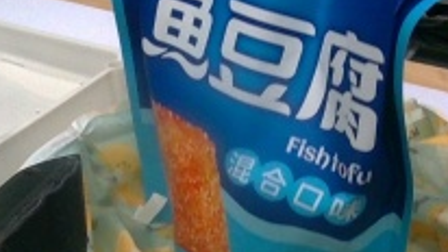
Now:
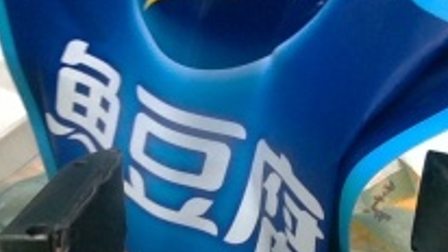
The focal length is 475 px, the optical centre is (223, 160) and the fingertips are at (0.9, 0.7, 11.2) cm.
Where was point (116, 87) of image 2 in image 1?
[208, 6]
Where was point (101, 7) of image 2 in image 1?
out of view
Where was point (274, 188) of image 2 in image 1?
[340, 62]
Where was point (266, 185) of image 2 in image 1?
[332, 64]
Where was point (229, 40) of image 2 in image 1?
out of view
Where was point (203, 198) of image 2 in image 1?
[279, 84]
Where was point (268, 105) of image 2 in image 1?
[335, 2]
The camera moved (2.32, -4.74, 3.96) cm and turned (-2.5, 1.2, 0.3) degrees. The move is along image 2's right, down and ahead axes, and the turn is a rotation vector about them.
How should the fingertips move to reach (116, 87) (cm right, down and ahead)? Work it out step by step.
Match in image 1: (208, 6)
Lens distortion: small
Corrected for the turn = (208, 6) rotated by (2.5, -1.2, -0.3) degrees = (197, -17)
Shift in y = -17 − 87 = -104 px
Pixels from centre = -17 − 160 = -177 px
Depth = (focal length × move down − pixels from centre × move ahead) / shift = (475 × (-4.74) − (-177) × 3.96) / (-104) = (-2251.5 − (-700.92)) / (-104) = -1550.58 / (-104) = 14.9 cm
Right of the camera = (x − centre x) × depth / focal length = (116 − 223) × 14.9 / 475 = -3.4 cm
Down from the camera = (y − centre y) × depth / focal length = (87 − 160) × 14.9 / 475 = -2.3 cm
From the fingertips = (right, down, depth) − fingertips = (-3.4, -2.3, 14.9) − (0.9, 0.7, 11.2) = (-4.3, -3.0, 3.7) cm
Between the fingers? no
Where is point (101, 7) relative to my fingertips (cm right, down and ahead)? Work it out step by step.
Match in image 1: out of view, so can't triangulate
Depth ≈ 14.1 cm
Right of the camera = (x − centre x) × depth / focal length = (101 − 223) × 14.1 / 475 = -3.6 cm
Down from the camera = (y − centre y) × depth / focal length = (7 − 160) × 14.1 / 475 = -4.5 cm
From the fingertips = (right, down, depth) − fingertips = (-3.6, -4.5, 14.1) − (0.9, 0.7, 11.2) = (-4.5, -5.2, 2.9) cm
Between the fingers? no
